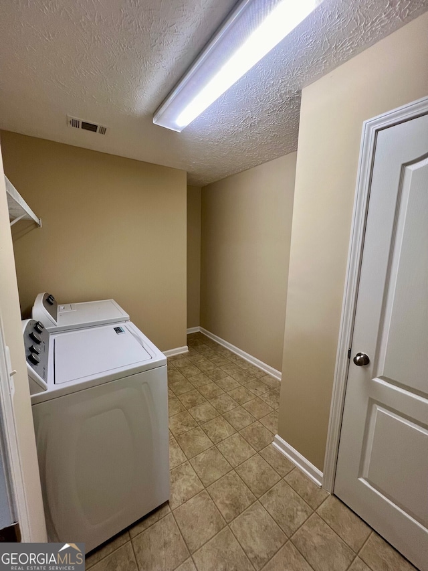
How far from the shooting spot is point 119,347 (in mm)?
1395

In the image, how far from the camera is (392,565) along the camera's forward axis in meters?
1.13

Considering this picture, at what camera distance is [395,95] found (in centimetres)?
103

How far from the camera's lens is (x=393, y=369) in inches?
45.1

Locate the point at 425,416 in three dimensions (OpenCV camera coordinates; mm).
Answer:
(951, 586, 1056)

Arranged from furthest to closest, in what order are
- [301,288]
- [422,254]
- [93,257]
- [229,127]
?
[93,257], [229,127], [301,288], [422,254]

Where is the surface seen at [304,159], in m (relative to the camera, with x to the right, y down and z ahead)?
(0.55, -0.76, 1.42)

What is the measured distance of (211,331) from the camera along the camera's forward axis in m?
3.84

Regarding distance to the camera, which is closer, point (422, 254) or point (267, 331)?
point (422, 254)

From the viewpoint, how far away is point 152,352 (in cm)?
132

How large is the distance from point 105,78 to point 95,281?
176 centimetres

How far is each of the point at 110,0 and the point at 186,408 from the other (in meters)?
2.60

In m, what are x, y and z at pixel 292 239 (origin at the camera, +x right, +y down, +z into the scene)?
(0.51, -0.30, 1.54)

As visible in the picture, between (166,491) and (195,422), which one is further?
(195,422)

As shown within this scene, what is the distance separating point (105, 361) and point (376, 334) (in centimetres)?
139

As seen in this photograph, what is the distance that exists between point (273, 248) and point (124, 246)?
1668 mm

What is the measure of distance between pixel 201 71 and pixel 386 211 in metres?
1.13

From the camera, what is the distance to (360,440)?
1288 mm

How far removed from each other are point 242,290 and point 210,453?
187 cm

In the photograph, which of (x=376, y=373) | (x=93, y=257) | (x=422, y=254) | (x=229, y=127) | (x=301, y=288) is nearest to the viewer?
(x=422, y=254)

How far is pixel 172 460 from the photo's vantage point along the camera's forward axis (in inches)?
66.1

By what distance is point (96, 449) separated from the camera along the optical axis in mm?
1085

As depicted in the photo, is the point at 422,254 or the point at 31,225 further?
the point at 31,225
